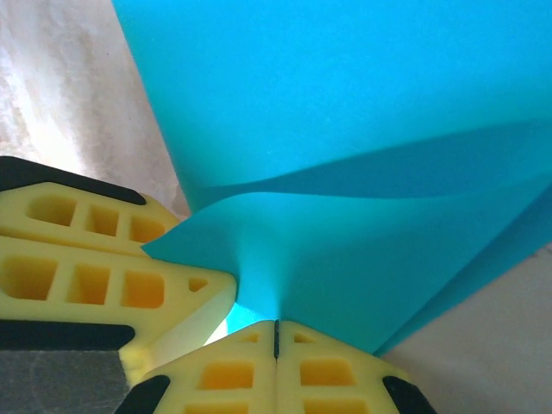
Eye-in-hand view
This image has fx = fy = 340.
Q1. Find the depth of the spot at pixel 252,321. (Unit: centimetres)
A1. 10.3 cm

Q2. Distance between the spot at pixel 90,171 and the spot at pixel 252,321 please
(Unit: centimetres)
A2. 11.1 cm

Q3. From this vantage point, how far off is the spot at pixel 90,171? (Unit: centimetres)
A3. 16.0 cm

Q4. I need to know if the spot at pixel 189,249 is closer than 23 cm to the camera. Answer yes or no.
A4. Yes

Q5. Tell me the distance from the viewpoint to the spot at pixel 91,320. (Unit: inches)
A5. 2.7 in

